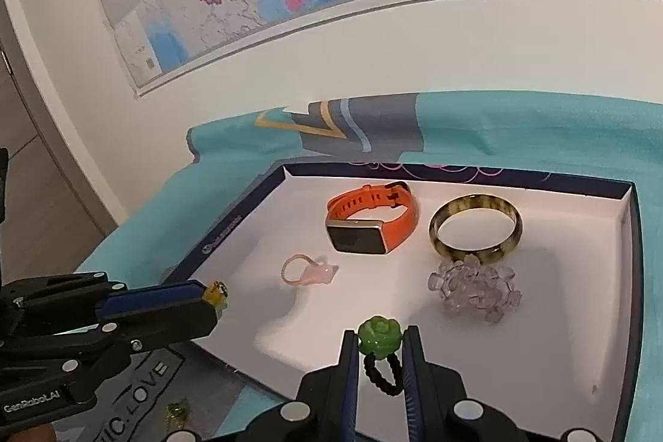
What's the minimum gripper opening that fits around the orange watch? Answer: 0.063 m
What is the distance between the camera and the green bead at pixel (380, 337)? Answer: 0.119 m
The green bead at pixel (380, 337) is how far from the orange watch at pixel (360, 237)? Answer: 0.133 m
